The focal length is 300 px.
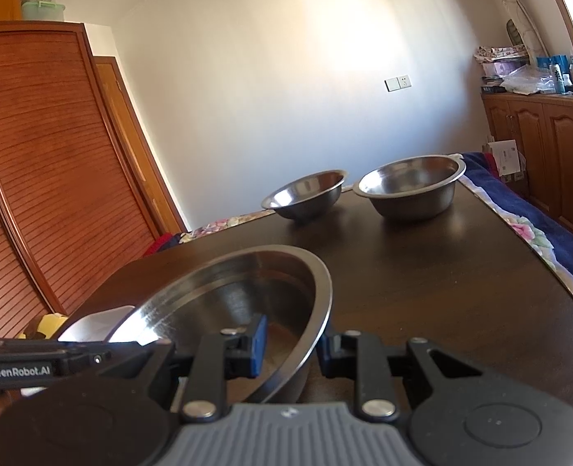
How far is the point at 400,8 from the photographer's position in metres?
1.569

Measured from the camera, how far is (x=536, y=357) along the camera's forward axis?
0.111m

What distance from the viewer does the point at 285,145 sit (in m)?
2.151

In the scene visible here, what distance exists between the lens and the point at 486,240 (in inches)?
8.70

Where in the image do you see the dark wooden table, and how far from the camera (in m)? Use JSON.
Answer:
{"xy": [433, 274], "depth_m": 0.215}

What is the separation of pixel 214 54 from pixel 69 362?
2352 millimetres

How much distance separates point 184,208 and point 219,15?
5.350 feet

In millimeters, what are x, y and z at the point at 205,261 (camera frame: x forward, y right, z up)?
(437, -120, -41)

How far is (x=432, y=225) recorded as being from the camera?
28.1 centimetres

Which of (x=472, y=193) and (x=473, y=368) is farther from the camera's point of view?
(x=472, y=193)

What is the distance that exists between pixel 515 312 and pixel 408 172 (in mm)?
248

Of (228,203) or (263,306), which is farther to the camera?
(228,203)

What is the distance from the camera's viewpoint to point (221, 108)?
6.969ft

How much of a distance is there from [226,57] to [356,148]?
46.39 inches

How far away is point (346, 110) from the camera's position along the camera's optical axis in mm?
1964

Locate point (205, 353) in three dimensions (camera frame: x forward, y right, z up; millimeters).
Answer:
(80, -23, -34)

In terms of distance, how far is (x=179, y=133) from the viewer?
7.416 feet

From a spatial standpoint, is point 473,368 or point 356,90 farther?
point 356,90
